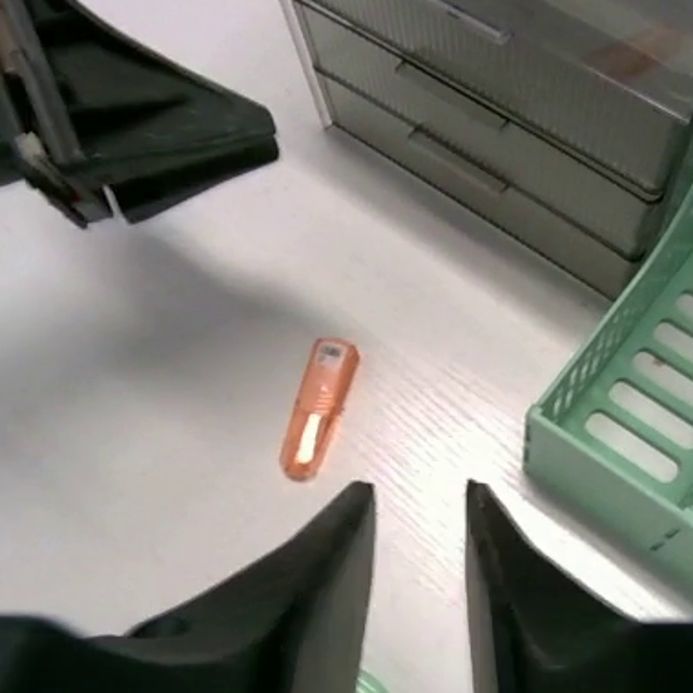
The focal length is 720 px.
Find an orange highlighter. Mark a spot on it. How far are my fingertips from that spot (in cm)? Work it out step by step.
Where the fingertips would meet: at (418, 500), depth ~ 14.9 cm
Orange highlighter: at (329, 374), depth ~ 41.8 cm
Forward = object depth - fingertip depth = 41.8 - 14.9 = 26.9 cm
Right of the fingertips ~ -6.4 cm
Down from the fingertips ~ -4.4 cm
Total distance = sqrt(forward**2 + right**2 + down**2) = sqrt(26.9**2 + (-6.4)**2 + (-4.4)**2) = 28.0 cm
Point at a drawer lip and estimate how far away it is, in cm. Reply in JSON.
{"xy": [624, 181], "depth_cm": 33.3}
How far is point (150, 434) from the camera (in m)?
0.429
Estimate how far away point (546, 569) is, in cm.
9.8
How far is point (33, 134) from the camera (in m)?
0.263
